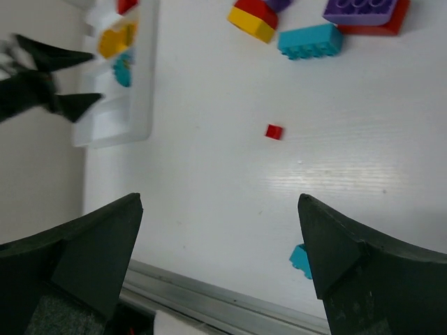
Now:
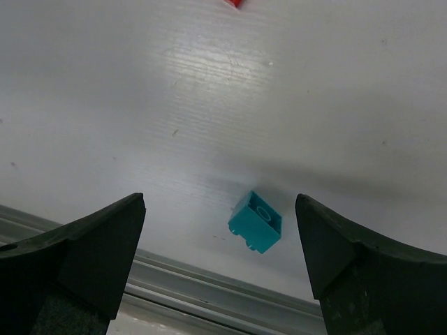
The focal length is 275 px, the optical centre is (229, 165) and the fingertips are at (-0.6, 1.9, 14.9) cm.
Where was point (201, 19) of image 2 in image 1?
[264, 150]
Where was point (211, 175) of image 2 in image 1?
[283, 234]
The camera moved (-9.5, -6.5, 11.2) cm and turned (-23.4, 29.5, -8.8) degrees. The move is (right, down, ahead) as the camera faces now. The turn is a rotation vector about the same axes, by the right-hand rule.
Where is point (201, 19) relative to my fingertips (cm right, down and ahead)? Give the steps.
Match in image 1: (264, 150)
Lens distortion: small
Corrected for the turn = (264, 150) rotated by (23.4, -29.5, 8.8) degrees = (123, 14)
Disparity in x = 123 - 201 = -78 px
Pixels from centre = 123 - 229 = -106 px
Depth = (focal length * move right - pixels from centre * move ahead) / disparity = (275 * (-9.5) - (-106) * 11.2) / (-78) = (-2612.5 - (-1187.2)) / (-78) = -1425.3 / (-78) = 18.3 cm
Right of the camera = (x - centre x) * depth / focal length = (201 - 229) * 18.3 / 275 = -1.9 cm
Down from the camera = (y - centre y) * depth / focal length = (19 - 165) * 18.3 / 275 = -9.7 cm
From the fingertips = (right, down, depth) - fingertips = (-1.9, -9.7, 18.3) - (-0.6, 1.9, 14.9) = (-1.3, -11.6, 3.4) cm
Would closing now pinch that exact spot? no
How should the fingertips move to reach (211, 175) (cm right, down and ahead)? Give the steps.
Match in image 1: (283, 234)
Lens distortion: small
Corrected for the turn = (283, 234) rotated by (23.4, -29.5, 8.8) degrees = (134, 114)
Disparity in x = 134 - 211 = -77 px
Pixels from centre = 134 - 229 = -95 px
Depth = (focal length * move right - pixels from centre * move ahead) / disparity = (275 * (-9.5) - (-95) * 11.2) / (-77) = (-2612.5 - (-1064)) / (-77) = -1548.5 / (-77) = 20.1 cm
Right of the camera = (x - centre x) * depth / focal length = (211 - 229) * 20.1 / 275 = -1.3 cm
Down from the camera = (y - centre y) * depth / focal length = (175 - 165) * 20.1 / 275 = 0.7 cm
From the fingertips = (right, down, depth) - fingertips = (-1.3, 0.7, 20.1) - (-0.6, 1.9, 14.9) = (-0.7, -1.2, 5.2) cm
Would closing now pinch that exact spot? no
